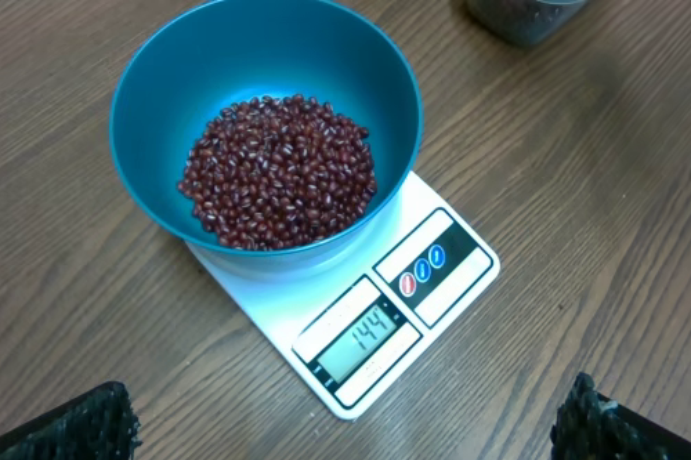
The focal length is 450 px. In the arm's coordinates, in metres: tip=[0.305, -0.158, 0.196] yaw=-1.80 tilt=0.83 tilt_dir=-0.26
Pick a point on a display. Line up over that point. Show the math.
Display: at (366, 333)
Going straight down, the gripper lands at: (341, 418)
Gap right in the picture ≈ 0.016 m
Gap up in the picture ≈ 0.052 m
Picture right, in the arm's axes = (cos(yaw), sin(yaw)) = (cos(-1.80), sin(-1.80)) = (-0.227, -0.974)
Picture up, in the arm's axes = (-sin(yaw), cos(yaw)) = (0.974, -0.227)
Move = gap right · picture right + gap up · picture up = 0.016 · (-0.227, -0.974) + 0.052 · (0.974, -0.227) = (0.047, -0.027) m
New position = tip + move = (0.305, -0.158) + (0.047, -0.027) = (0.352, -0.185) m
Distance to move = √(0.047² + (-0.027)²) = 0.054 m
Already lined up (within 0.02 m)? 0.054 ≥ 0.02, so no
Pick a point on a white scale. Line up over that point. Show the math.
White scale: at (350, 310)
Going straight down, the gripper lands at: (341, 418)
Gap right in the picture ≈ 0.004 m
Gap up in the picture ≈ 0.066 m
Picture right, in the arm's axes = (cos(yaw), sin(yaw)) = (cos(-1.80), sin(-1.80)) = (-0.227, -0.974)
Picture up, in the arm's axes = (-sin(yaw), cos(yaw)) = (0.974, -0.227)
Move = gap right · picture right + gap up · picture up = 0.004 · (-0.227, -0.974) + 0.066 · (0.974, -0.227) = (0.063, -0.019) m
New position = tip + move = (0.305, -0.158) + (0.063, -0.019) = (0.368, -0.177) m
Distance to move = √(0.063² + (-0.019)²) = 0.066 m
Already lined up (within 0.02 m)? 0.066 ≥ 0.02, so no
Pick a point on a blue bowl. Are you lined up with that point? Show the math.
Blue bowl: at (246, 49)
Going straight down, the gripper lands at: (341, 418)
Gap right in the picture ≈ -0.067 m
Gap up in the picture ≈ 0.225 m
Picture right, in the arm's axes = (cos(yaw), sin(yaw)) = (cos(-1.80), sin(-1.80)) = (-0.227, -0.974)
Picture up, in the arm's axes = (-sin(yaw), cos(yaw)) = (0.974, -0.227)
Move = gap right · picture right + gap up · picture up = -0.067 · (-0.227, -0.974) + 0.225 · (0.974, -0.227) = (0.234, 0.014) m
New position = tip + move = (0.305, -0.158) + (0.234, 0.014) = (0.539, -0.144) m
Distance to move = √(0.234² + 0.014²) = 0.234 m
Lined up (within 0.02 m)? 0.234 ≥ 0.02, so no
